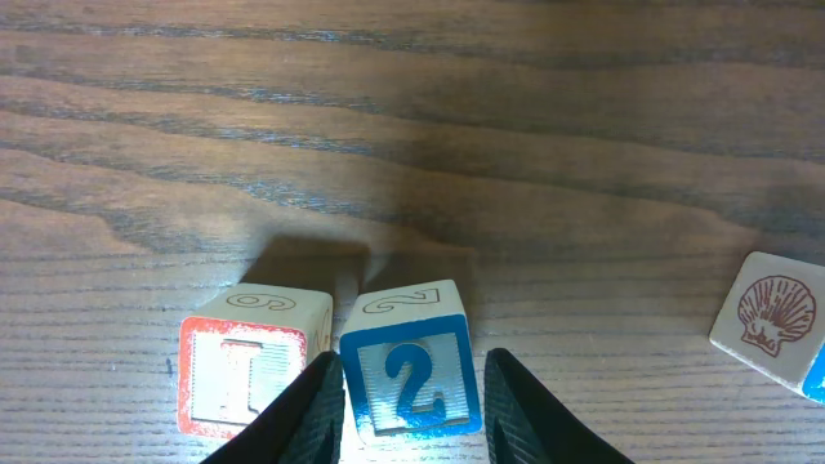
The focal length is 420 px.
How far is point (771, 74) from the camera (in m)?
0.11
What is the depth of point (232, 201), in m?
0.12
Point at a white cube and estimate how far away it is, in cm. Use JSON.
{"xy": [768, 328], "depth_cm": 10.5}
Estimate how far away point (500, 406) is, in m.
0.07
